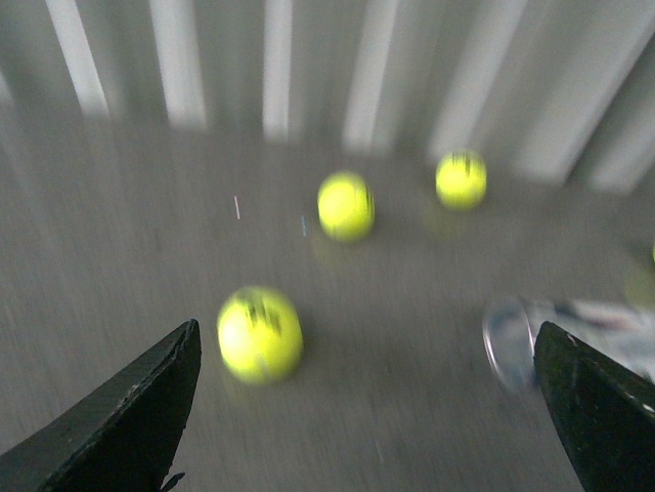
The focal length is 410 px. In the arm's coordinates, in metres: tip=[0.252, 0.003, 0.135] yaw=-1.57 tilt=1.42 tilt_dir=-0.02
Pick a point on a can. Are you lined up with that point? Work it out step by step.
Can: pixel (619, 330)
Where the gripper would land if it went straight down: below the image
Gap right in the image: about 0.281 m
Gap up in the image: about 0.176 m
Image right, in the arm's axes = (cos(yaw), sin(yaw)) = (cos(-1.57), sin(-1.57)) = (0.001, -1.000)
Image up, in the arm's axes = (-sin(yaw), cos(yaw)) = (1.000, 0.001)
Move = gap right * image right + gap up * image up = 0.281 * (0.001, -1.000) + 0.176 * (1.000, 0.001) = (0.176, -0.281) m
Target = tip + move = (0.252, 0.003) + (0.176, -0.281) = (0.428, -0.278) m
Length of the move = sqrt(0.176^2 + (-0.281)^2) = 0.332 m
Lined up (within 0.02 m)? 0.332 >= 0.02, so no
